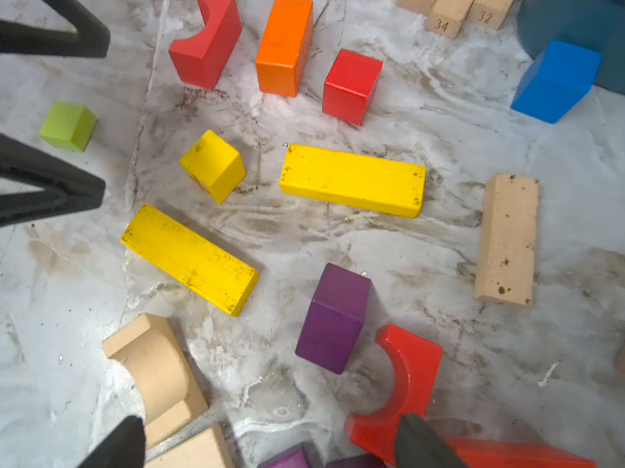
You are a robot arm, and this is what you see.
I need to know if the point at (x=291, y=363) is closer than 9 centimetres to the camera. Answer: No
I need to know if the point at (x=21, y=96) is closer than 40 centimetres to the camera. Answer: Yes
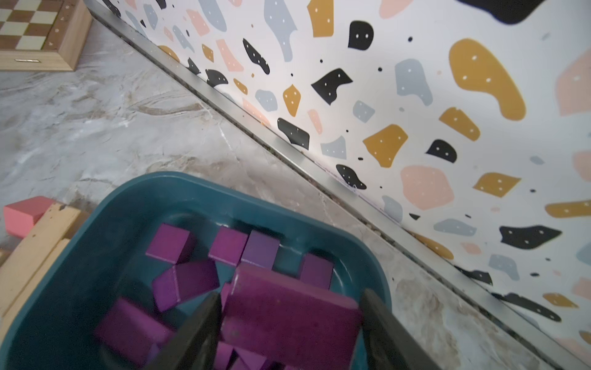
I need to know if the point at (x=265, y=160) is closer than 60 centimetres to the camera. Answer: Yes
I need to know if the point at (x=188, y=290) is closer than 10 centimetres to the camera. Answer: No
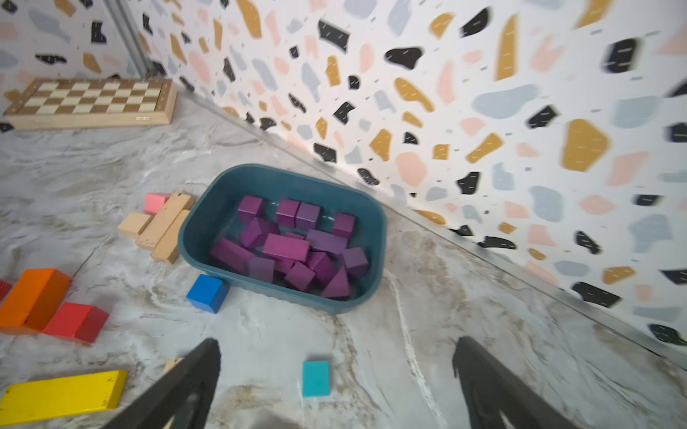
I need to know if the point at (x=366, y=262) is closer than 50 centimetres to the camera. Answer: Yes
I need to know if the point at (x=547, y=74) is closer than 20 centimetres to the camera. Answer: No
